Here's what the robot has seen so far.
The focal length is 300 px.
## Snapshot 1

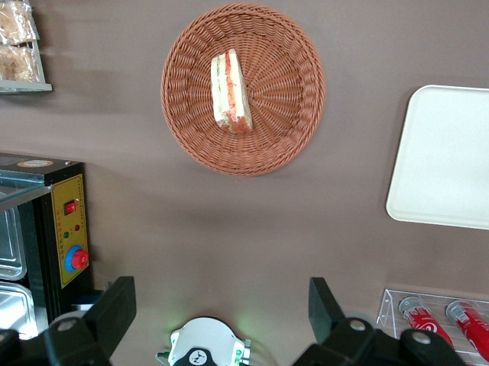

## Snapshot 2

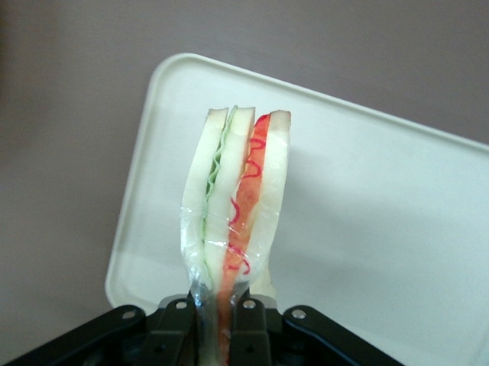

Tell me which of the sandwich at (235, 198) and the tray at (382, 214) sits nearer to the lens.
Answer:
sandwich
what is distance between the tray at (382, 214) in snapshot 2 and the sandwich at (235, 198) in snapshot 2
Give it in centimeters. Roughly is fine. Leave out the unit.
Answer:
19
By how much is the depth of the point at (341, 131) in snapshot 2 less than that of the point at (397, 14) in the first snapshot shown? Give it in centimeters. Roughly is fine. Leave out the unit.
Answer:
25
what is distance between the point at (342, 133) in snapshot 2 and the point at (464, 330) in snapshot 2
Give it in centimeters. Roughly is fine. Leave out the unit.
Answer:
22
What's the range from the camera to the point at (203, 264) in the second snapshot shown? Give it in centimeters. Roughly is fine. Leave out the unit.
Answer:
12
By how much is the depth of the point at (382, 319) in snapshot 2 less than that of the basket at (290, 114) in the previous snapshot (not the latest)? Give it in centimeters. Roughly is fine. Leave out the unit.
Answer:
29
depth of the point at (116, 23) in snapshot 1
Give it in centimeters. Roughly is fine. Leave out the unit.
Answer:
56
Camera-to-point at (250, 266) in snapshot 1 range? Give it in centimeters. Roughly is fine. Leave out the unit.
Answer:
68
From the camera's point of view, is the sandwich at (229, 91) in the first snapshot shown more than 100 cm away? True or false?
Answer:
False.
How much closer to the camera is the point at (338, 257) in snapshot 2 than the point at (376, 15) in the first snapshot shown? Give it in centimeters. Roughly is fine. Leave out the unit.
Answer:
24
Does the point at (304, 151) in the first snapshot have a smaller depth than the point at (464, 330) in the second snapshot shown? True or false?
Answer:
False.
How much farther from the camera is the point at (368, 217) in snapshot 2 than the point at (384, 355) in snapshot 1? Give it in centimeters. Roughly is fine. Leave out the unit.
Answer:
17
